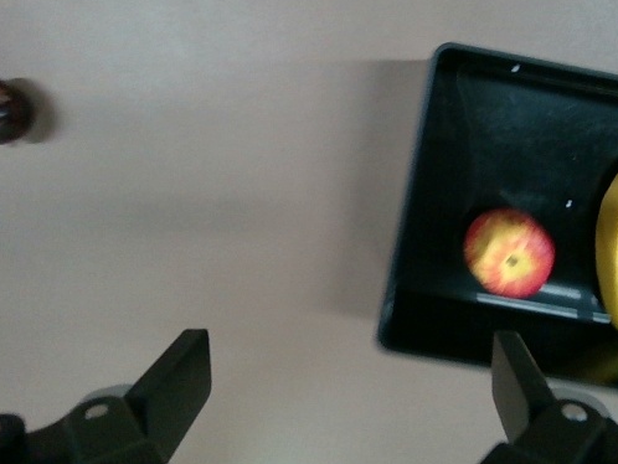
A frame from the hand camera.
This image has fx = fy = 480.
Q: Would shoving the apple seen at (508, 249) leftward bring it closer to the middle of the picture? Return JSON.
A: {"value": "yes"}
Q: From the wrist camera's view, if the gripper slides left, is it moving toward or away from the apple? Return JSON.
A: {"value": "away from"}
